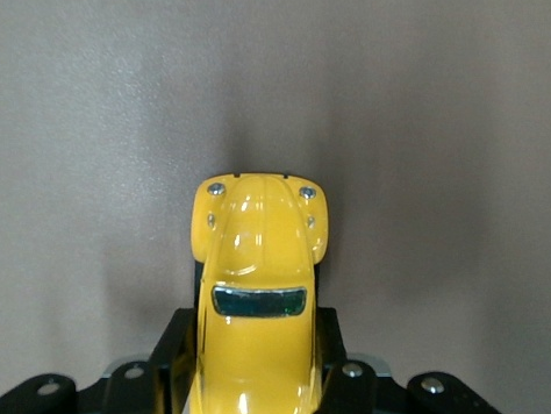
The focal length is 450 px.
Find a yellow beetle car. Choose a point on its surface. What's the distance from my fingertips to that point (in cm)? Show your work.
Where the fingertips would meet: at (254, 332), depth ≈ 16.4 cm
Yellow beetle car: at (259, 226), depth ≈ 14.3 cm
Ahead = object depth - fingertip depth = 14.3 - 16.4 = -2.1 cm
Right of the fingertips ≈ 0.3 cm
Down from the fingertips ≈ -4.2 cm
Total distance = sqrt(ahead^2 + right^2 + down^2) = sqrt((-2.1)^2 + 0.3^2 + (-4.2)^2) = 4.7 cm
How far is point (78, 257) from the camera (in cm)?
16.3
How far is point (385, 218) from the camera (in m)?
0.172
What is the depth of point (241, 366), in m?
0.134
